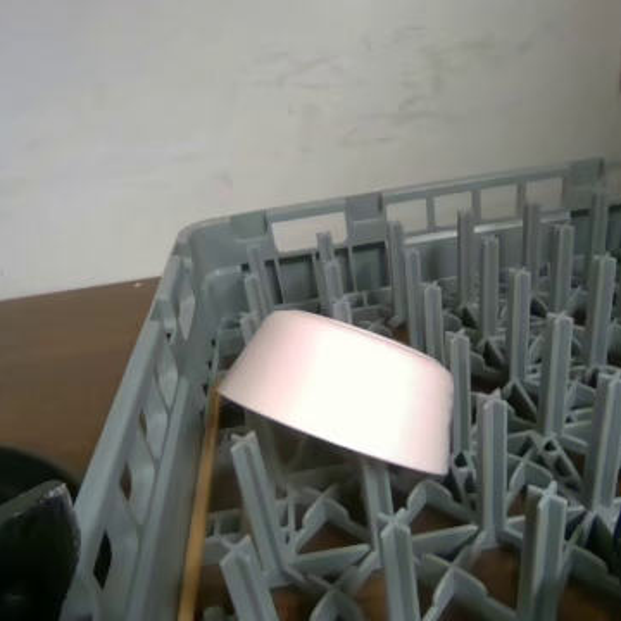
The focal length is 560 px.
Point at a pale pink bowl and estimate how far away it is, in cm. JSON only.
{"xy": [333, 380], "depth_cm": 23.6}
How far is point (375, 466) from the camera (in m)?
0.245
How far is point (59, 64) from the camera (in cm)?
53.0
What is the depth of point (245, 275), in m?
0.474
